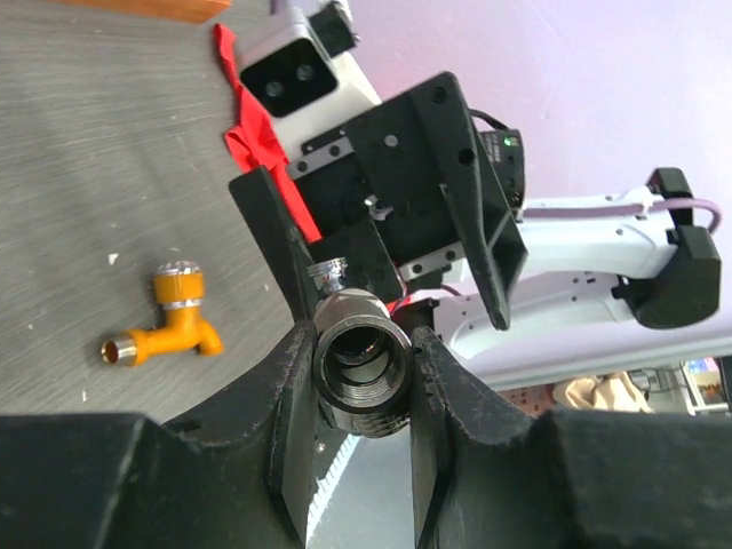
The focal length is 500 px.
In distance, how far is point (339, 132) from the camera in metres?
0.260

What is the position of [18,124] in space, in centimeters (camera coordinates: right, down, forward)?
(-24.1, -10.4, 34.0)

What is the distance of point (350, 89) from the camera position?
25.1 centimetres

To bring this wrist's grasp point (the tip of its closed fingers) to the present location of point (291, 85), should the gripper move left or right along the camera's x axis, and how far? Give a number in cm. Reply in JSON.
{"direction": "left", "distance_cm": 3.5}

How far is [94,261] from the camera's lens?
36.5 cm

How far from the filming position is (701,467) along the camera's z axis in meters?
0.032

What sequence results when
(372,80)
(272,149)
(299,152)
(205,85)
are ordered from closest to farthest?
(299,152), (205,85), (272,149), (372,80)

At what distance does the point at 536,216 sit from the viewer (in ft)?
1.262

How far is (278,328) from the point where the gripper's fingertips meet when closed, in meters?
0.403

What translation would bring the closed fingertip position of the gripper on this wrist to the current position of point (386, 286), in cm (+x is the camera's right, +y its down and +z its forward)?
(1.3, -1.2, 12.4)

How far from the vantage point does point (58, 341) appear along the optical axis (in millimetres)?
326

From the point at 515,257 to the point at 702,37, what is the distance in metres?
0.602

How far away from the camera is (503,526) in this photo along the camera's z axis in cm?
4.7

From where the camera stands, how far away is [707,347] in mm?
782

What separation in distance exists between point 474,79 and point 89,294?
611 millimetres

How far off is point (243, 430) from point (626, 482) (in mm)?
53

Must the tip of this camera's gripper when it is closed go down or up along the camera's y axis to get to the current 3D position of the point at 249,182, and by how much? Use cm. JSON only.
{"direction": "up", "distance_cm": 6.6}

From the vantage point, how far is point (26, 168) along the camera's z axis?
0.336 meters

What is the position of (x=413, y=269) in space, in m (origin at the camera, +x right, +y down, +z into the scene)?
(0.027, -0.003, 0.279)

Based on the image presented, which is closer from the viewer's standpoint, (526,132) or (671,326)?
(671,326)

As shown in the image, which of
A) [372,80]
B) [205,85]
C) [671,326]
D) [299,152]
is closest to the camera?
[299,152]

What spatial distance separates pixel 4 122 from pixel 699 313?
0.555 meters

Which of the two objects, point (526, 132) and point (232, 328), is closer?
point (232, 328)

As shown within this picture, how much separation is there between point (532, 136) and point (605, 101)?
0.108 meters

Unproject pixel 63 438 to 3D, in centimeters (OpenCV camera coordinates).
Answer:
(-2.1, 1.1, 3.4)

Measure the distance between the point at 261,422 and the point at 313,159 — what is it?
20.5 centimetres

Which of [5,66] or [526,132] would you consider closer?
[5,66]
